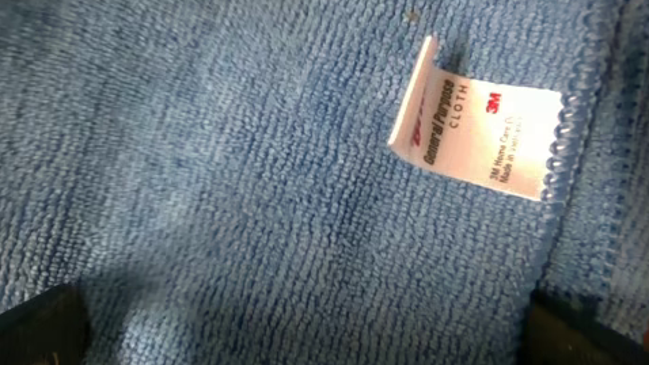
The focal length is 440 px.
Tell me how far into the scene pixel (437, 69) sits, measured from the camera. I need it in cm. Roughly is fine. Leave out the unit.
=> 9
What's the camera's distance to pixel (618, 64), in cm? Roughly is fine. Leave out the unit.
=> 9
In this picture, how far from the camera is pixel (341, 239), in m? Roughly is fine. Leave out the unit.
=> 0.09
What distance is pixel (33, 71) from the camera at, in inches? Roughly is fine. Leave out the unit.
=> 4
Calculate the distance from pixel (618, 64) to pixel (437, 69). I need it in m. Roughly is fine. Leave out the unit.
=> 0.04
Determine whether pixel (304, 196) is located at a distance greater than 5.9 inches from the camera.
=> No
